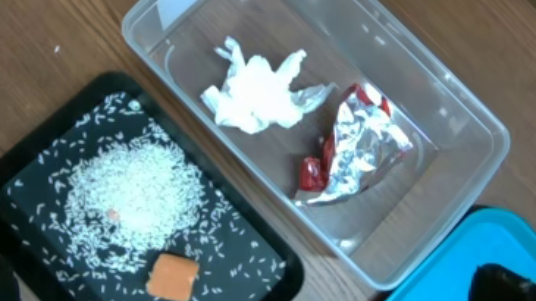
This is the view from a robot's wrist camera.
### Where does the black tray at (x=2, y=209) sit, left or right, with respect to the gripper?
Should be left.

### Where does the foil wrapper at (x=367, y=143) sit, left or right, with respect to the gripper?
Should be right.

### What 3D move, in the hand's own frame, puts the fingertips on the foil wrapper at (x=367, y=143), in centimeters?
Move the gripper 11.6 centimeters right, 15.0 centimeters down and 31.8 centimeters forward.

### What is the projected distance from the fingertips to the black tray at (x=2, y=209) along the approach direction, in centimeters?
About 29.0 centimeters, forward only.

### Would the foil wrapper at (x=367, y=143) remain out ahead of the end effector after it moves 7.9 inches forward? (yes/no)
yes

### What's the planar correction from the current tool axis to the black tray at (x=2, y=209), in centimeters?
The in-plane displacement from the gripper axis to the black tray at (x=2, y=209) amounts to 22.7 centimeters left and 20.7 centimeters down.

